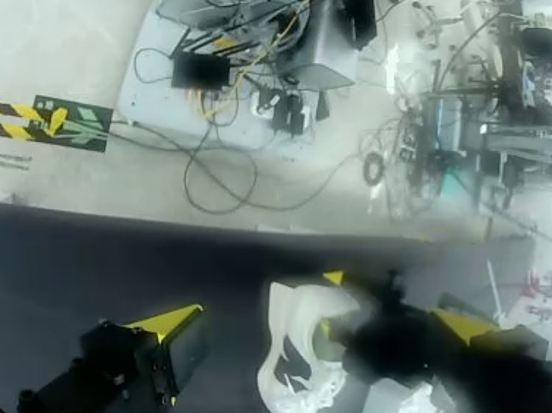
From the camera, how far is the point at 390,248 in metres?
0.609

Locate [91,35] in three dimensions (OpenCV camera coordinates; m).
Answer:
(-0.650, -0.561, 0.795)

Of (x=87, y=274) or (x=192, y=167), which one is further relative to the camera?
(x=192, y=167)

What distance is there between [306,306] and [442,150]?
6.264ft

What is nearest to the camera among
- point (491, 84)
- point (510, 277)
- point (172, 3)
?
point (172, 3)

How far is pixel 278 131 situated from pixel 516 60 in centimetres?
206.2

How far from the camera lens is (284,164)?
135.4 cm

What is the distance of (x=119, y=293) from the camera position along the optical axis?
0.305 meters

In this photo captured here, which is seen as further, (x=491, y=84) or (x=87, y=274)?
(x=491, y=84)

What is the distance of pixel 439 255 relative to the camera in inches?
31.06

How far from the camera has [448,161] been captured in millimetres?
2112

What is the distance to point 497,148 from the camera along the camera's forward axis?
185.0 cm

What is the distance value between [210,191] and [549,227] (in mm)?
2576

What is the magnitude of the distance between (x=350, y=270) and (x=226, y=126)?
2.378ft

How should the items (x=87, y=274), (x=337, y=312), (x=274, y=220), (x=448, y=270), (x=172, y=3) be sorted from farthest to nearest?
(x=274, y=220) → (x=448, y=270) → (x=172, y=3) → (x=337, y=312) → (x=87, y=274)

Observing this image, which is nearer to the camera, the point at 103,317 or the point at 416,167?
the point at 103,317

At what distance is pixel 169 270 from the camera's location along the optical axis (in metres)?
0.340

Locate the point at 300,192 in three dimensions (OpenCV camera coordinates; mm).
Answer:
(115, -65, 1435)

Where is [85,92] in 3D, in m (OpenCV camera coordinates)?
(-0.646, -0.364, 0.837)

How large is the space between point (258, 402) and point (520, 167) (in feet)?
8.855

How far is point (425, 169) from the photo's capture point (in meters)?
2.007

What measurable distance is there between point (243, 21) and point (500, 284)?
191.1cm

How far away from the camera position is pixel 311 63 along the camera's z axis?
3.266 ft
